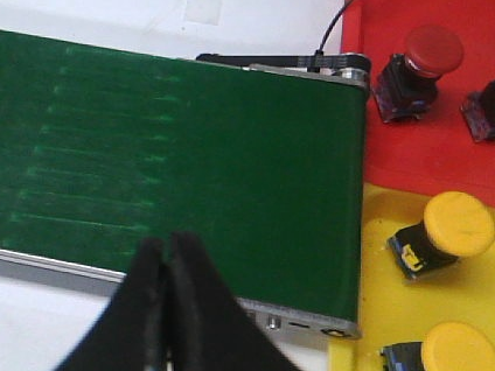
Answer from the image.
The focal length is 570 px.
Set the gripper width for the red button at (433, 50): how wide is it? Report lengths in centimetres. A rough figure will do. 4
Tell which is farther away: the yellow plastic tray at (490, 292) or the yellow button at (460, 358). yellow plastic tray
distance camera the red button at (433, 50)
Report lengths in centimetres. A rough figure will do. 37
